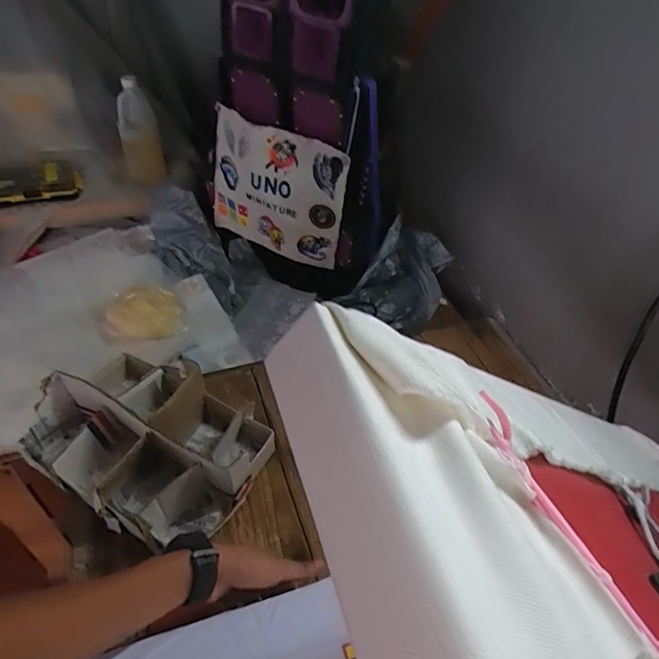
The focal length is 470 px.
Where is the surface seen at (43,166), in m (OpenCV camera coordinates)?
(-0.674, -0.384, 1.120)

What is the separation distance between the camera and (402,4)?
763 mm

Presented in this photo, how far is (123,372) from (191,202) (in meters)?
0.417

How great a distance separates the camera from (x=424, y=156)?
3.418 ft

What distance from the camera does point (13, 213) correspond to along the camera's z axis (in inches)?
41.46

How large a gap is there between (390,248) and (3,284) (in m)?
0.825

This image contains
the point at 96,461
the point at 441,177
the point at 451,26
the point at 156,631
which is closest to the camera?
the point at 156,631

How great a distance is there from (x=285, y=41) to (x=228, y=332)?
0.537m

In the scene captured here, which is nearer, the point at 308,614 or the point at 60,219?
the point at 308,614

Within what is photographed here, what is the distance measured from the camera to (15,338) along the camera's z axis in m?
0.934

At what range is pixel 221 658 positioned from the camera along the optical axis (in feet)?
1.440

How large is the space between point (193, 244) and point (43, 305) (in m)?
0.332

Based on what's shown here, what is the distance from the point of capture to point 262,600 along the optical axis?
477 mm

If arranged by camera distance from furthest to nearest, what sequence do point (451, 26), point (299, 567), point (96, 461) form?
point (451, 26) → point (96, 461) → point (299, 567)

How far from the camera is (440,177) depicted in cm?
107.7

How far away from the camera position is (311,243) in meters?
0.943

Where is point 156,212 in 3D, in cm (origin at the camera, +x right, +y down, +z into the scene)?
(-38.5, -26.1, 106.0)

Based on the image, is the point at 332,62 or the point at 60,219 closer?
the point at 332,62

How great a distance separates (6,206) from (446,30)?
0.982 meters

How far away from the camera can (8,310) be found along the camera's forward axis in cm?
95.2

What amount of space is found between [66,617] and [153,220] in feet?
2.771

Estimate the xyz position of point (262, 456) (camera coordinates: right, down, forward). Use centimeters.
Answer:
(-9.8, 18.8, 70.1)

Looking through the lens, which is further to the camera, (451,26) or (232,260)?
(232,260)
